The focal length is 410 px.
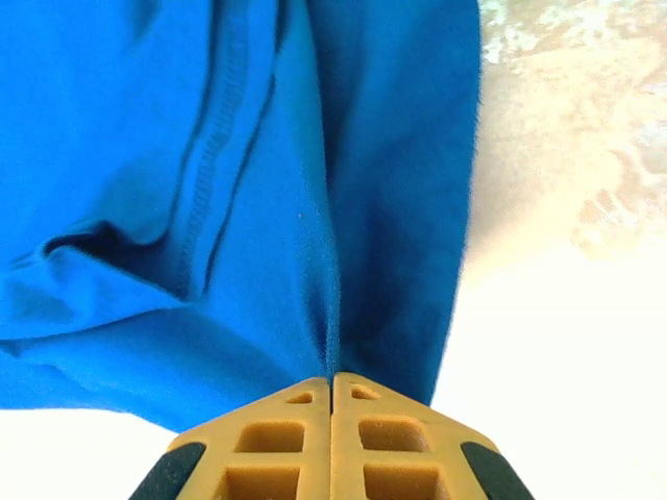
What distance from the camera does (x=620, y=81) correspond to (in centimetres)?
12.2

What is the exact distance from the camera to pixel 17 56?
19.0 cm

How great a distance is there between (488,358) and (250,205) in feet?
0.342

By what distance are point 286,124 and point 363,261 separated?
0.058 meters

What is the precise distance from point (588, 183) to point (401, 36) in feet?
0.250

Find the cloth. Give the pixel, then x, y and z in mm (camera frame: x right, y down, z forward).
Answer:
[261,188], at (-27, -23, 158)

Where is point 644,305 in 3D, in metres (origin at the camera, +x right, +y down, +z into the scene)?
(0.098, 0.018, 0.127)

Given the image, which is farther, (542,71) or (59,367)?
(59,367)

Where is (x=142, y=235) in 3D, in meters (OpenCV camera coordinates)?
(-0.081, -0.005, 0.175)

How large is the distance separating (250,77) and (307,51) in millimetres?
24

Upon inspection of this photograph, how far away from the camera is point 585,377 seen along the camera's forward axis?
135 mm

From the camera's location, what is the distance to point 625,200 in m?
0.125

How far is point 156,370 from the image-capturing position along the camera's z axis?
169mm

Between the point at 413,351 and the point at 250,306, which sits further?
the point at 250,306

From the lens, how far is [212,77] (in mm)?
156

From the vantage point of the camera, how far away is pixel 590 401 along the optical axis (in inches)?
5.33

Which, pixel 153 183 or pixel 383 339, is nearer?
pixel 383 339

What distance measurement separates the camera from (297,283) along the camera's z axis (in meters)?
0.153
